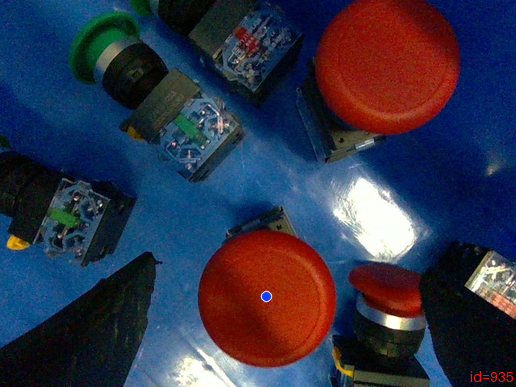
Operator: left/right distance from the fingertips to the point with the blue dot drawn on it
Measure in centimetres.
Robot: 0.7 cm to the left
